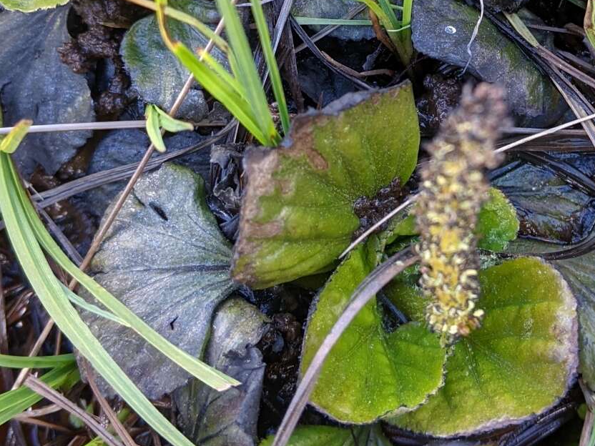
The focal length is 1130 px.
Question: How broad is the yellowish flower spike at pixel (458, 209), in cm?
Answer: 1.3 cm.

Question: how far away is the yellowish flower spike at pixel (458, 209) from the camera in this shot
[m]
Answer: 0.237 m.

